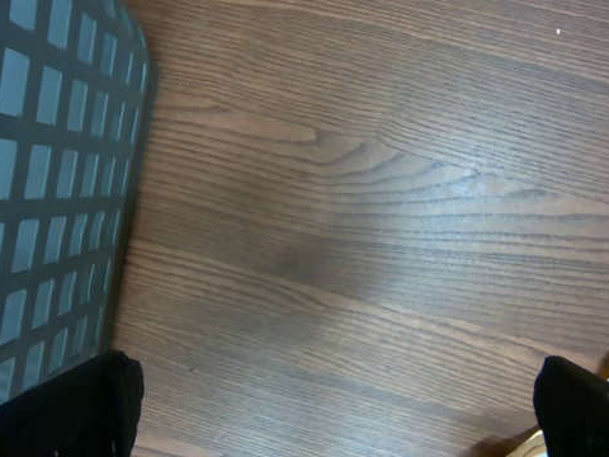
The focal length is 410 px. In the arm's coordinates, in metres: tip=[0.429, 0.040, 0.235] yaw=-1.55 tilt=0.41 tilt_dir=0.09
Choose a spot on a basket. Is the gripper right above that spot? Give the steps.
Basket: at (28, 151)
Going straight down, the gripper lands at: (339, 257)
Offset right in the image ~ -0.145 m
Offset up in the image ~ 0.064 m
Image right, in the arm's axes = (cos(yaw), sin(yaw)) = (cos(-1.55), sin(-1.55)) = (0.021, -1.000)
Image up, in the arm's axes = (-sin(yaw), cos(yaw)) = (1.000, 0.021)
Move = offset right * image right + offset up * image up = -0.145 * (0.021, -1.000) + 0.064 * (1.000, 0.021) = (0.061, 0.146) m
Goal = tip + move = (0.429, 0.040) + (0.061, 0.146) = (0.490, 0.186) m
Length of the move = sqrt(0.061**2 + 0.146**2) = 0.158 m
Lined up (within 0.02 m)? 0.158 >= 0.02, so no
